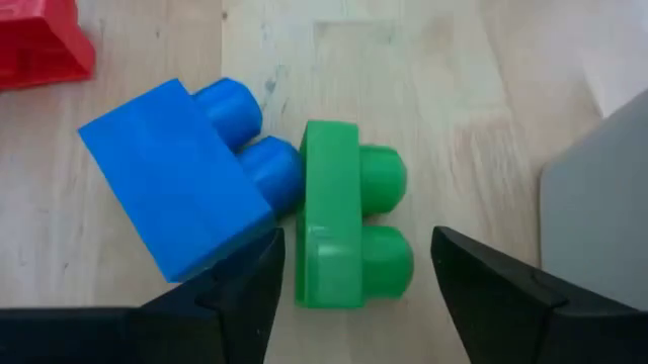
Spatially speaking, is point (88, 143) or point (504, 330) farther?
point (88, 143)

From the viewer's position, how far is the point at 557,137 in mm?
148

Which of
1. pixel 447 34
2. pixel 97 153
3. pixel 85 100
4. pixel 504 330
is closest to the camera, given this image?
pixel 504 330

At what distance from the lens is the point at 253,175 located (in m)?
0.112

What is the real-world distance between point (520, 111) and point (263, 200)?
126 mm

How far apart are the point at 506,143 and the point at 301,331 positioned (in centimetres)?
11.8

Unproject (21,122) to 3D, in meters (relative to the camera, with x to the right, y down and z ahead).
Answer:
(-0.128, -0.025, 0.137)

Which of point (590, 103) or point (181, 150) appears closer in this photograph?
point (181, 150)

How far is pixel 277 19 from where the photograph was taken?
159mm

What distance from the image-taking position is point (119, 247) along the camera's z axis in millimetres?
125

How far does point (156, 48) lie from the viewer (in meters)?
0.151

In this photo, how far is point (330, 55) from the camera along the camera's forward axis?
0.155 metres

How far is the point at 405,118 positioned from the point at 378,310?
8.2cm

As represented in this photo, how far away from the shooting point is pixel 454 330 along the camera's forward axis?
0.122 meters

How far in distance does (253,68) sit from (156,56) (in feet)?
0.149

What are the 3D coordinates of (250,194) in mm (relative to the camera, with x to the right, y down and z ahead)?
(-24, 4, 106)

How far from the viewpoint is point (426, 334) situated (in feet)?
0.399

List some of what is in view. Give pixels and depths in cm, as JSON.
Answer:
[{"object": "blue block", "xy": [177, 182], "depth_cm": 10.5}, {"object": "green block", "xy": [344, 228], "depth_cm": 10.4}]
